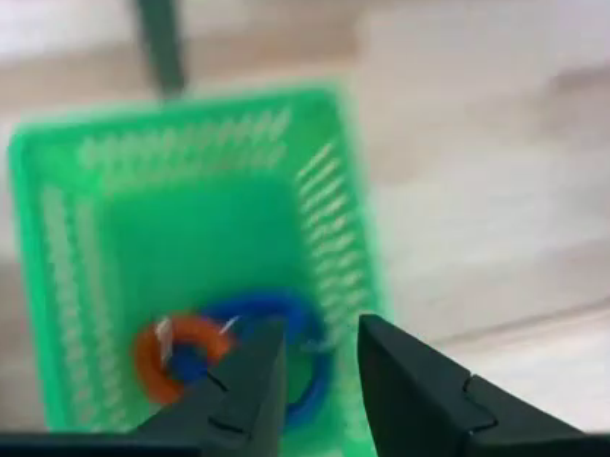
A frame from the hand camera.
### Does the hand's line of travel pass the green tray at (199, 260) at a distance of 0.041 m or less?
No

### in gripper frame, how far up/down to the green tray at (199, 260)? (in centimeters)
2.2 cm down

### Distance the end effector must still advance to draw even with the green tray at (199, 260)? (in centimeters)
Around 10.1 cm

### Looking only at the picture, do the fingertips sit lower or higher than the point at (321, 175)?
Lower

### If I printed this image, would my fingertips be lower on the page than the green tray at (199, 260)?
Yes

